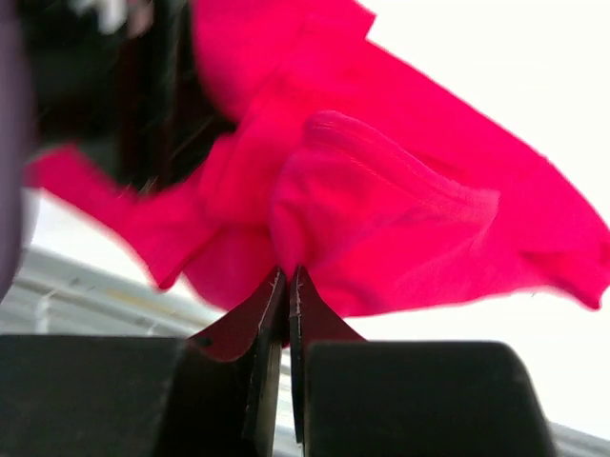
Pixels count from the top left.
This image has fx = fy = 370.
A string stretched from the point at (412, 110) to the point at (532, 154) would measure 3.5 inches.
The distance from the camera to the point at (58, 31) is 5.3 inches.
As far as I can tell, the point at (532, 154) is 10.0 inches from the camera.
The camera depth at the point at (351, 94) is 9.8 inches.
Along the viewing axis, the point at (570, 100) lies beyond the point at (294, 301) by 5.7 inches.
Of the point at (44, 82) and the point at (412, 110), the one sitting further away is the point at (412, 110).
